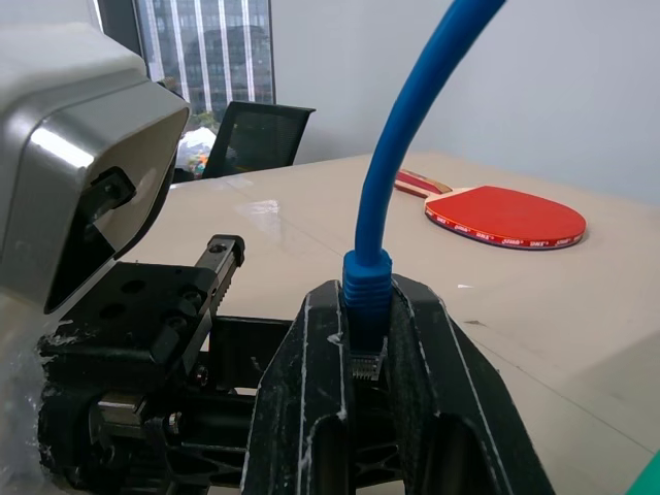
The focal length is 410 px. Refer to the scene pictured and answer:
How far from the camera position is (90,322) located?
0.319 feet

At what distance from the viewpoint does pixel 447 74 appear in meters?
0.063

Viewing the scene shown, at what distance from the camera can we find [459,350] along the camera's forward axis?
0.220ft

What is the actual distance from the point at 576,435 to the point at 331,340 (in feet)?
0.606

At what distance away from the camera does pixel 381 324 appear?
0.085m

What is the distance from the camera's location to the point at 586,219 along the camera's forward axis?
45.5cm

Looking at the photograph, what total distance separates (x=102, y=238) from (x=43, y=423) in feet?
0.140

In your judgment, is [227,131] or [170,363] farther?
[227,131]

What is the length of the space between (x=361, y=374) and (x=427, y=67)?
6.5cm

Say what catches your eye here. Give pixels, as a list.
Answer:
- blue cable (397, 156)

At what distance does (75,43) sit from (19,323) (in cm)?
5.9

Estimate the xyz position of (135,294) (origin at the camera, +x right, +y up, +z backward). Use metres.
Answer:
(-0.052, -0.013, -0.111)

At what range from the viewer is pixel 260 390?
64 millimetres

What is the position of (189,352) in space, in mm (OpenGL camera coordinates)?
(-35, -27, -105)

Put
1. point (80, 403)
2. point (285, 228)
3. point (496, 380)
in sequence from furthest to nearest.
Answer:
point (285, 228)
point (80, 403)
point (496, 380)

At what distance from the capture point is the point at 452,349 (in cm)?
6.7

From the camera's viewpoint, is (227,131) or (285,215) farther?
(227,131)

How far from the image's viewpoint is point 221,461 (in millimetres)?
97
